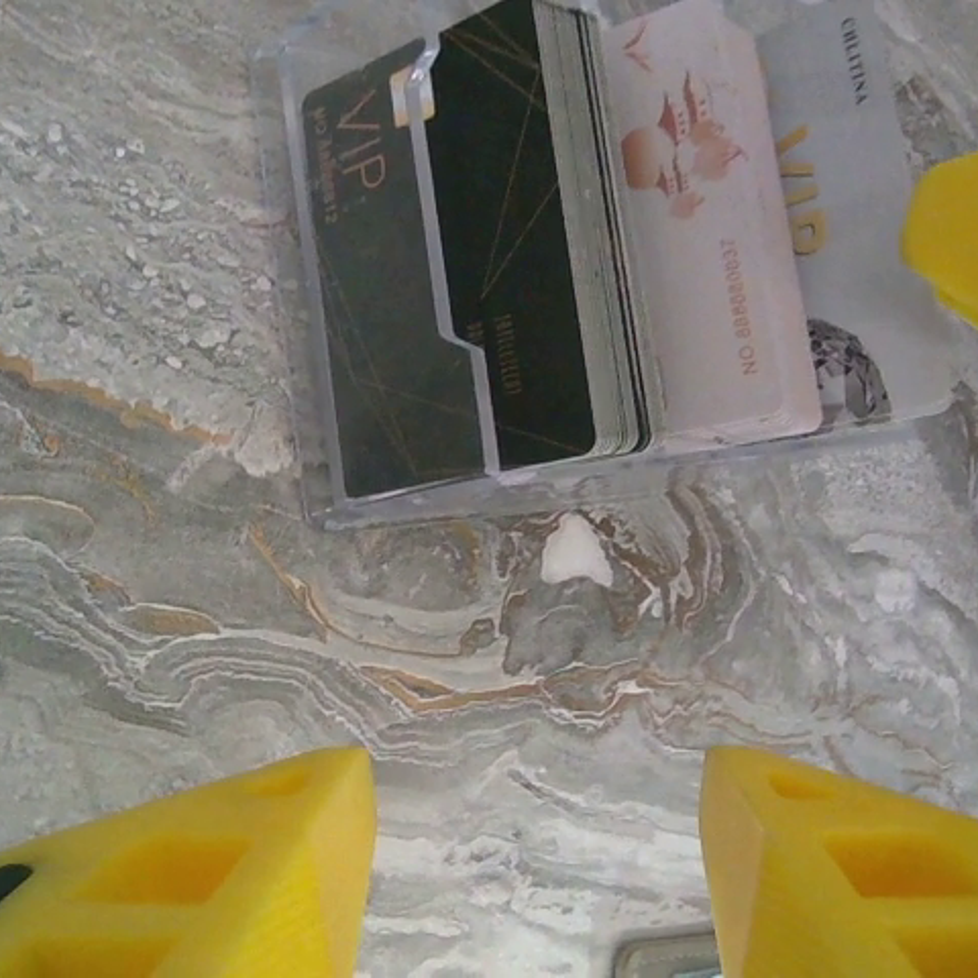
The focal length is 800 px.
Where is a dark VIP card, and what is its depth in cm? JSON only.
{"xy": [400, 382], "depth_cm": 15.1}
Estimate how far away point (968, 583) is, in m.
0.29
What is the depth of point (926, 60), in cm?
33.4
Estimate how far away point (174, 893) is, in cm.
7.1
